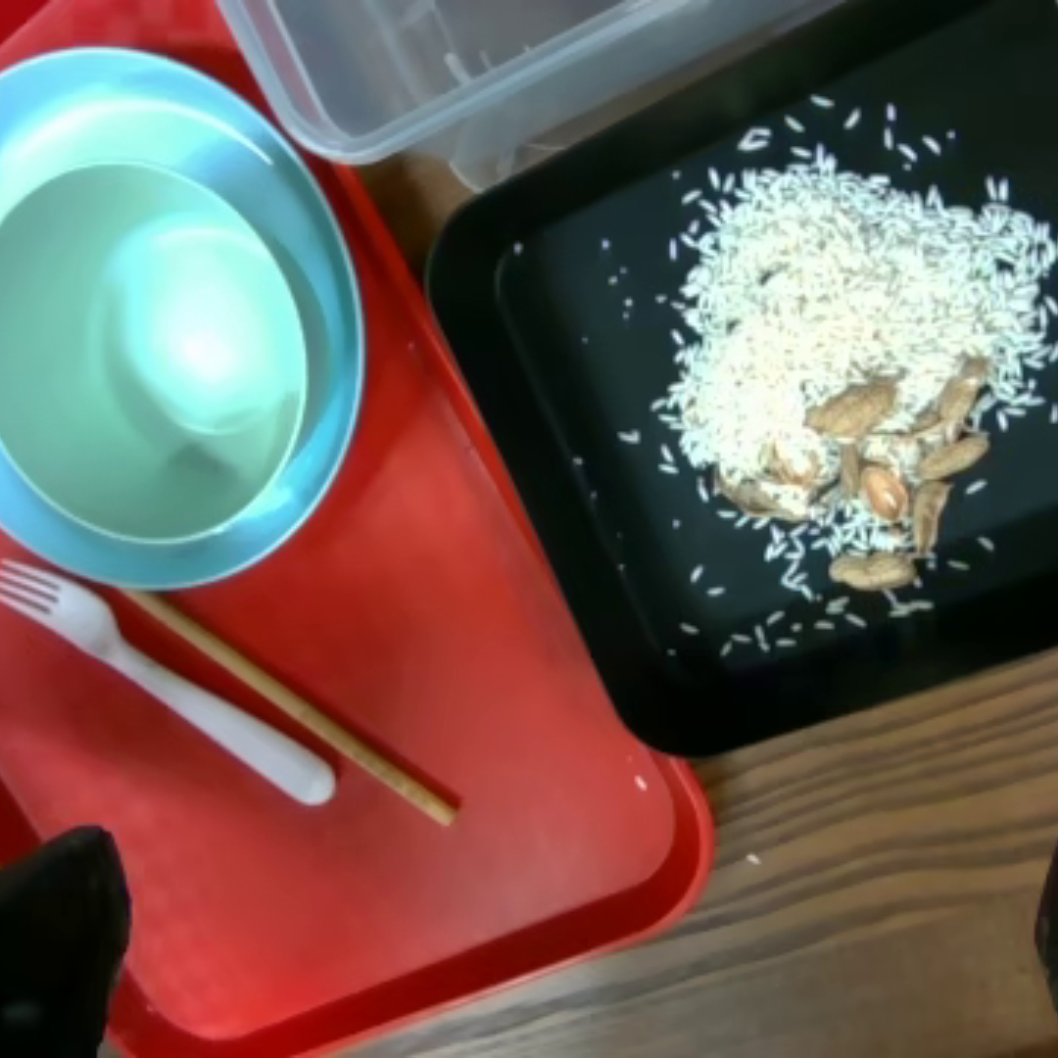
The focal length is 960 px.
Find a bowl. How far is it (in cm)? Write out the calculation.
Pixel: (92, 107)
Edge pixels: (4, 72), (250, 563)
Span in the image = √((250 - 4)² + (563 - 72)²) = 549 px
Real span ≈ 18.5 cm
Distance from the camera = focal length · real span / span in the image = 960 · 18.5 / 549 = 32.3 cm
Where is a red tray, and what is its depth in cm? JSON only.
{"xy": [339, 915], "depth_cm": 39.7}
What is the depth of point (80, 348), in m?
0.340
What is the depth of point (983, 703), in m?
0.324
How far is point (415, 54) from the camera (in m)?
0.306
